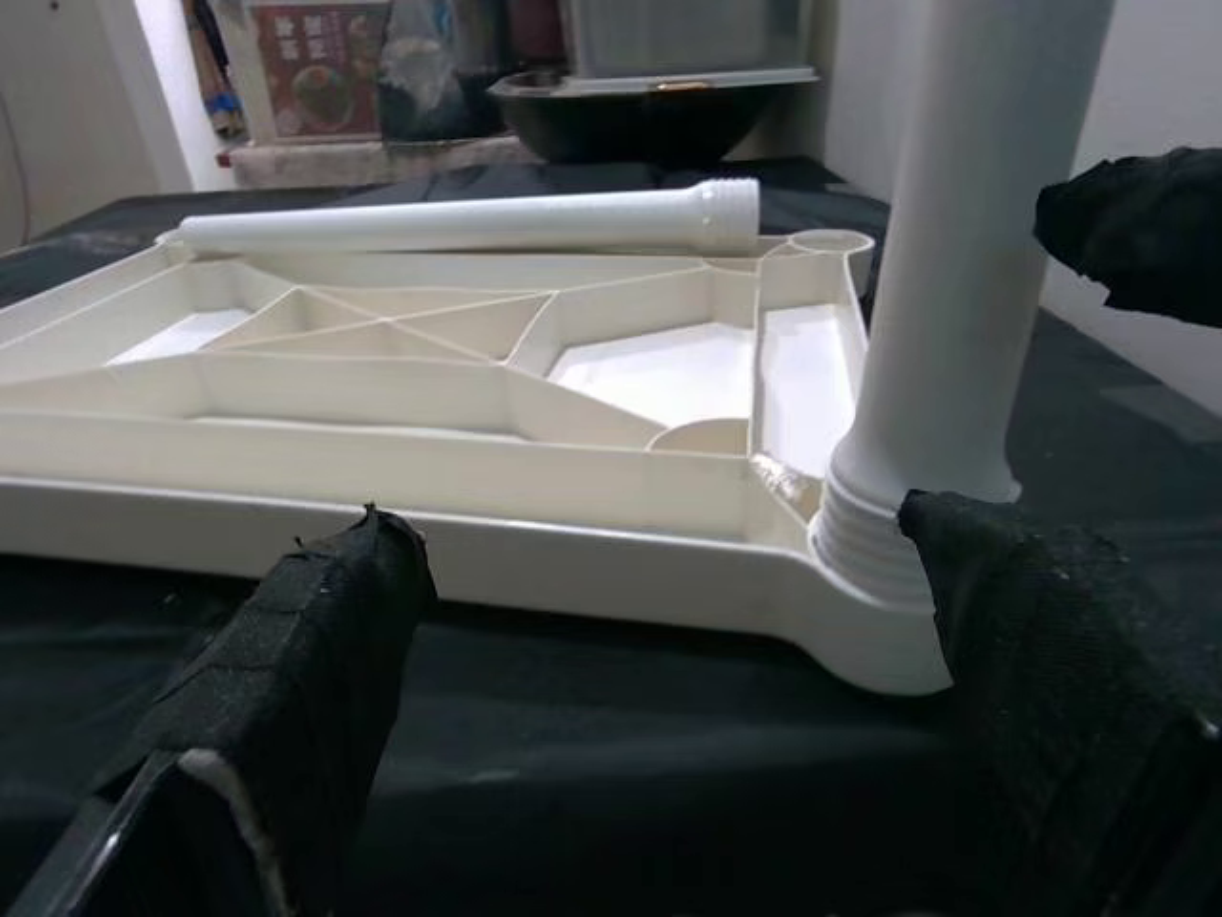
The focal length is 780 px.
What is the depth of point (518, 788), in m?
0.199
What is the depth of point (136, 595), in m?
0.264
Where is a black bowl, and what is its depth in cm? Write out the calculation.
Position in the image: (558, 119)
Edges: (503, 114), (751, 127)
Span in pixels = sqrt((751 - 503)^2 + (127 - 114)^2) = 248 px
Physical span ≈ 29.8 cm
Distance from the camera = focal length * physical span / span in pixels = 780 * 29.8 / 248 = 93.7 cm
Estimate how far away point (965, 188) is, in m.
0.159
